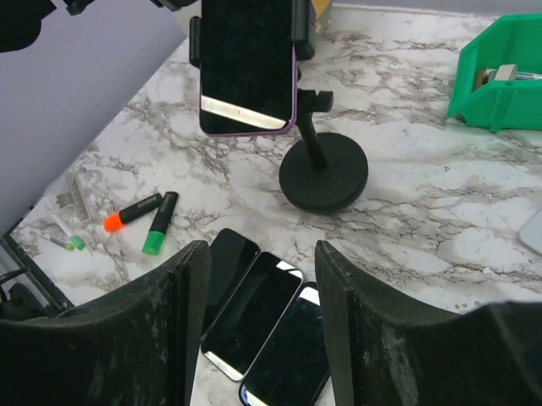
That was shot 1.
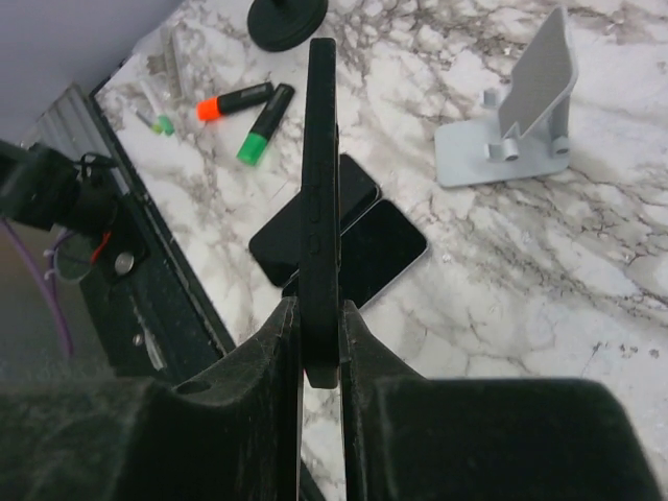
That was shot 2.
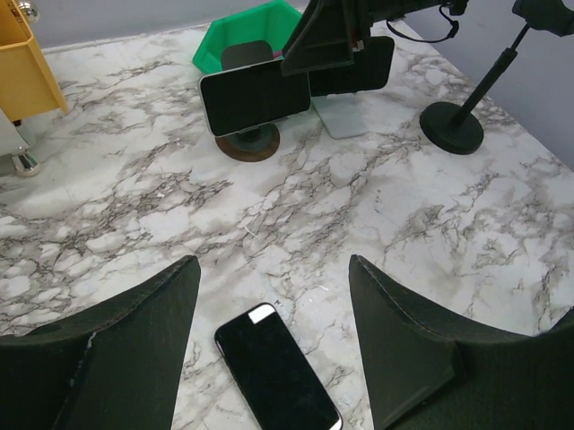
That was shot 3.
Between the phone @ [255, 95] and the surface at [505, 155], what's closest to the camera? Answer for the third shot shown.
phone @ [255, 95]
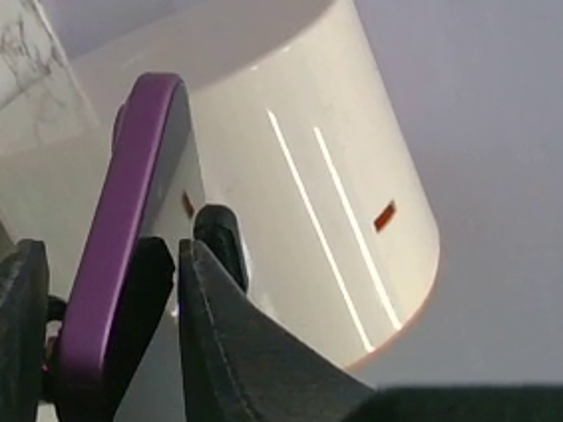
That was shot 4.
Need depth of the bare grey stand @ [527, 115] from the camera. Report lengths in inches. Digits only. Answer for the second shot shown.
11.5
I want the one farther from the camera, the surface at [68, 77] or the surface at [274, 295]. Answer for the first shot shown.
surface at [68, 77]
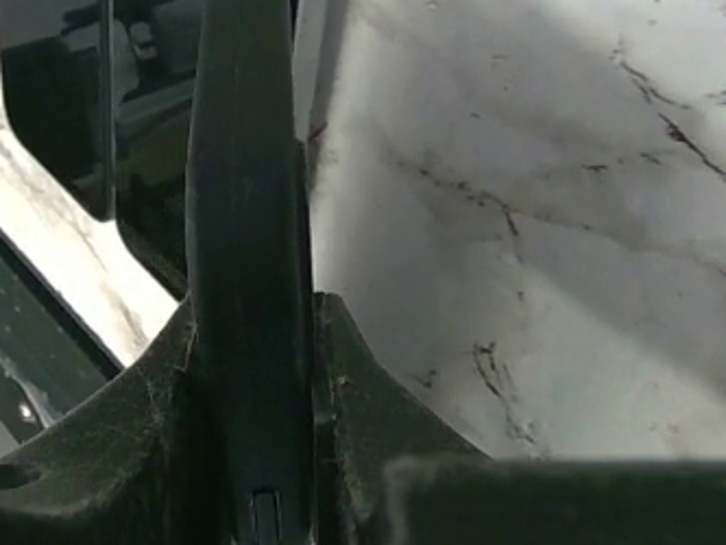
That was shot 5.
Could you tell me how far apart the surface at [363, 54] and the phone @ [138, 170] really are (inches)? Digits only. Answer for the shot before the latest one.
12.0
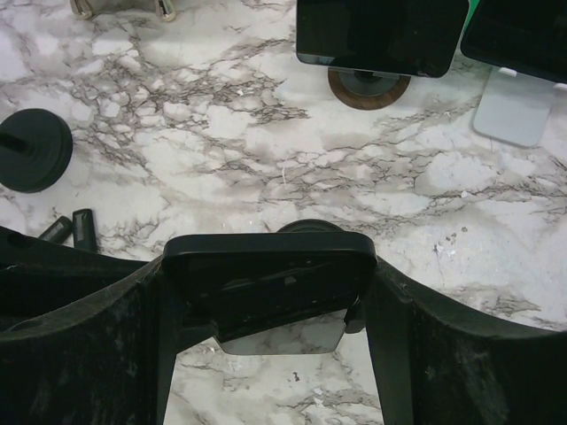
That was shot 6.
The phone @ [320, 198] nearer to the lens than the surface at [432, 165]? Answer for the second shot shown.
yes
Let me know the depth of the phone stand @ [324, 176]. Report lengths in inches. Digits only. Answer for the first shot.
15.9
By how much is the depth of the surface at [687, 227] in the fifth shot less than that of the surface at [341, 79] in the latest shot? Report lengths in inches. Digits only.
10.1
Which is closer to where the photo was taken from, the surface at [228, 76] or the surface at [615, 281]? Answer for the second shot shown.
surface at [615, 281]
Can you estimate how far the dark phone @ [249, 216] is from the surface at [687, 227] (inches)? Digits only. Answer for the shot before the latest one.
3.1
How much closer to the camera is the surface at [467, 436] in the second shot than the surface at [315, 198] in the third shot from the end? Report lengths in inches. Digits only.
14.0
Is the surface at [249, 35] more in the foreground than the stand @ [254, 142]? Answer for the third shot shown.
no
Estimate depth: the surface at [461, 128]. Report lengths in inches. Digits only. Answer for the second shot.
15.4
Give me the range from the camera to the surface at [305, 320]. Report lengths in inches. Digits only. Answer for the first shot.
14.6
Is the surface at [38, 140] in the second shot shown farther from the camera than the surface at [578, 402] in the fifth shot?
yes
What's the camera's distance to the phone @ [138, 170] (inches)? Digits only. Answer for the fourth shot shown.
5.1
